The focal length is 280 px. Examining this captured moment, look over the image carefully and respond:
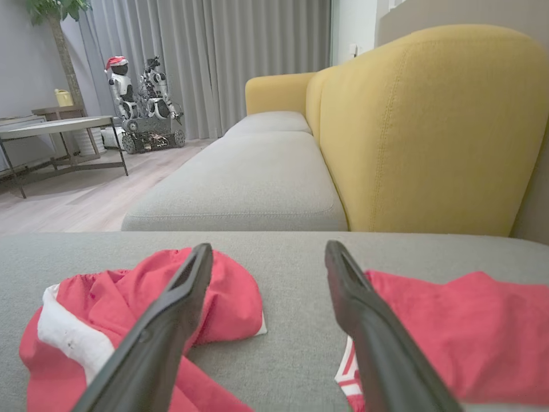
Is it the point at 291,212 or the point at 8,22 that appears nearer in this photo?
the point at 291,212

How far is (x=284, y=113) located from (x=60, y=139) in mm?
2183

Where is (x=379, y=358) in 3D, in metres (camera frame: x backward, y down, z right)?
(-0.061, 0.034, 0.024)

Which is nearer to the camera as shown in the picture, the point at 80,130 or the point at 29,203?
the point at 29,203

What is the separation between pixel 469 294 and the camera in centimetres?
24.0

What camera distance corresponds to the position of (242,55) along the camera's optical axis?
138.37 inches

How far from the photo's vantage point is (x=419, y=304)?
0.770 feet

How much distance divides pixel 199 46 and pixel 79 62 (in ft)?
4.653

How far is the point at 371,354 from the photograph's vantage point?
0.211 feet

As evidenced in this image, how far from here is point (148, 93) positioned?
3337mm

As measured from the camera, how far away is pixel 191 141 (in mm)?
3758

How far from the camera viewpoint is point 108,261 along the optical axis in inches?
15.47

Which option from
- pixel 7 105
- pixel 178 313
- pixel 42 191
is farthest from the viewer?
pixel 7 105

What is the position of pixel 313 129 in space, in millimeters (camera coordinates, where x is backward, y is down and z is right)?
(-1832, -482, 243)

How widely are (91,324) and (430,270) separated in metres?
0.363

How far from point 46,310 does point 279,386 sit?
206 mm

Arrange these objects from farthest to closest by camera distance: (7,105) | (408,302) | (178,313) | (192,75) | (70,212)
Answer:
(192,75) > (7,105) > (70,212) > (408,302) > (178,313)

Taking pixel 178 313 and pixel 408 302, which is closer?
pixel 178 313

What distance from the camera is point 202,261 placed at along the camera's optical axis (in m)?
0.096

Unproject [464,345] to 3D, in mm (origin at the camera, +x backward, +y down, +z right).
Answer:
(-194, 99, 135)

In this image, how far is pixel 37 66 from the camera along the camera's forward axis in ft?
9.095

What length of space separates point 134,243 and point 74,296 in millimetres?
205

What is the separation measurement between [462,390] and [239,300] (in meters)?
0.183
